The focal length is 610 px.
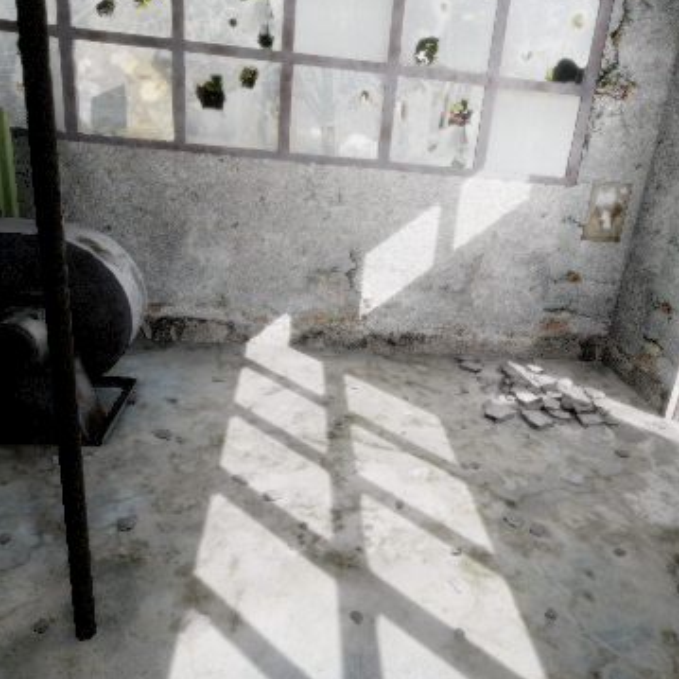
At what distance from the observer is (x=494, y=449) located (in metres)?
6.59

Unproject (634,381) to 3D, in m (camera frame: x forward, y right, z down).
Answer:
(8.25, 4.15, 0.57)

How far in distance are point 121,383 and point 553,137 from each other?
758cm

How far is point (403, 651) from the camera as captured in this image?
4122mm

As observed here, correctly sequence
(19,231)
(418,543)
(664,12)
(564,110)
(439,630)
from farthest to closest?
1. (564,110)
2. (664,12)
3. (19,231)
4. (418,543)
5. (439,630)

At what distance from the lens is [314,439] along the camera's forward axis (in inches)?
257

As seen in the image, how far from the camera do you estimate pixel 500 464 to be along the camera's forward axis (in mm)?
6322

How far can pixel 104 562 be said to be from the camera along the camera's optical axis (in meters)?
4.73

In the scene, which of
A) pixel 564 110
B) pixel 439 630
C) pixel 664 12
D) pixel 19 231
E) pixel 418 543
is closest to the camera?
pixel 439 630

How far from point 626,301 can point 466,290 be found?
235 cm

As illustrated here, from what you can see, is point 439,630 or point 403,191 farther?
point 403,191

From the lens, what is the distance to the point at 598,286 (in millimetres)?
8727

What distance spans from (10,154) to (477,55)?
10304 mm

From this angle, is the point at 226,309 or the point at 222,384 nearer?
the point at 222,384

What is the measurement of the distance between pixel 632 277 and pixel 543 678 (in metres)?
6.12

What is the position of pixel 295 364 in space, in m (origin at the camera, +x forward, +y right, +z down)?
(8.30, -0.57, 0.32)

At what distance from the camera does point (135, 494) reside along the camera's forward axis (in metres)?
5.50

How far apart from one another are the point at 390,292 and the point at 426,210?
1.25 m

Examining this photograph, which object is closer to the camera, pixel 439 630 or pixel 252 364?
pixel 439 630

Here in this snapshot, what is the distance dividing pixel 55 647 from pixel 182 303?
16.9 feet

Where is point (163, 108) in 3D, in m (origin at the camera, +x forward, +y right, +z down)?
(27.94, -7.95, -10.59)

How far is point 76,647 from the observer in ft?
13.3

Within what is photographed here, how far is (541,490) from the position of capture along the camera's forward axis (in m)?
5.93
